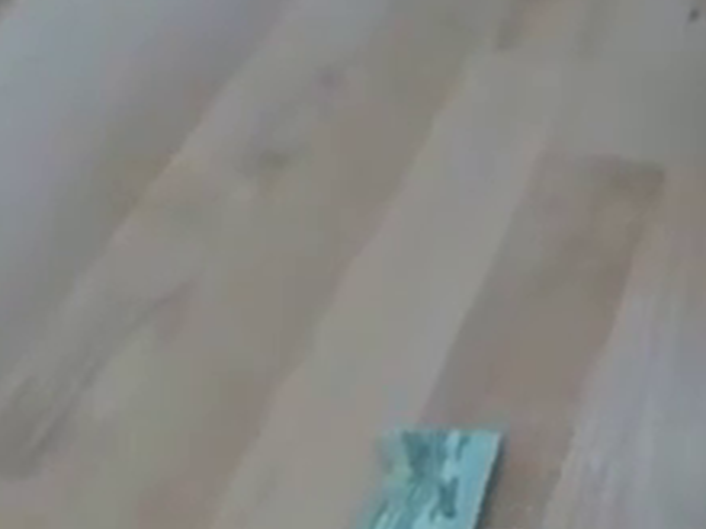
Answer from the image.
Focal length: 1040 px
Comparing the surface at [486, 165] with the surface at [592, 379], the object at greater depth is the surface at [486, 165].
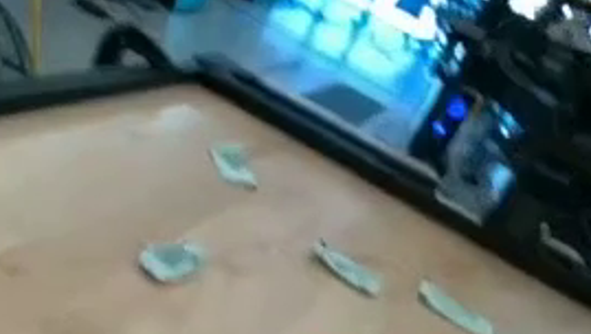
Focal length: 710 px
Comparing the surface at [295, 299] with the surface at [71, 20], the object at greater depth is the surface at [71, 20].
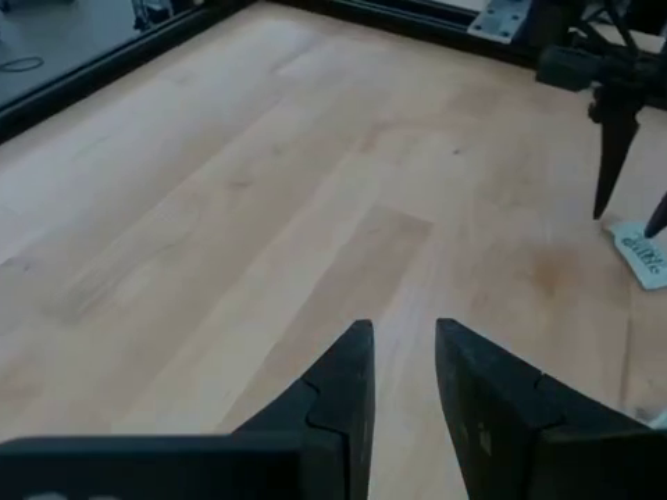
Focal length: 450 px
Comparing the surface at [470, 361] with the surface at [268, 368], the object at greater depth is the surface at [268, 368].
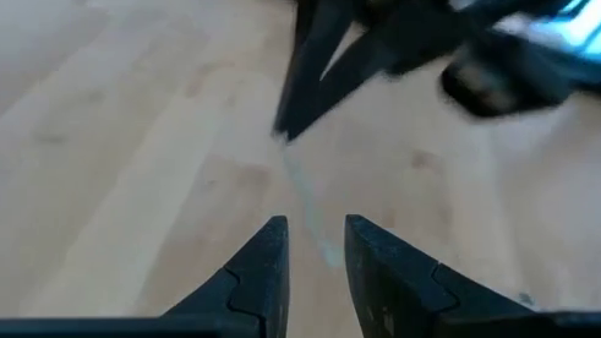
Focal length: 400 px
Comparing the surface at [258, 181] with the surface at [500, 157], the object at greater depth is the surface at [500, 157].
